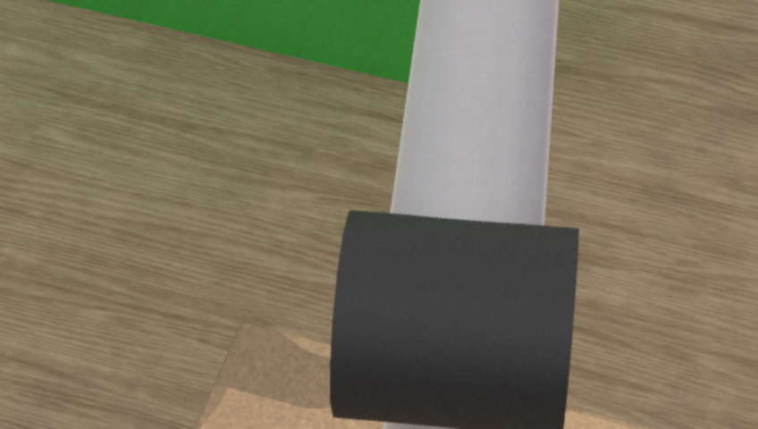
**Given 2 ft, is the spot at pixel (492, 255) nearer the camera than that?**
no

**How far off is the spot at pixel (500, 225) from whoever took this picture? Report lengths in feet.**
2.6 ft

**Give the depth of the spot at pixel (314, 44) relative to the camera. Report lengths in feet.**
7.8 ft

**Give me the range from the camera to the spot at pixel (22, 159). Report lengths in feet.**
7.6 ft

**camera to the spot at pixel (552, 213) distance pls
Report lengths in feet.**
7.4 ft

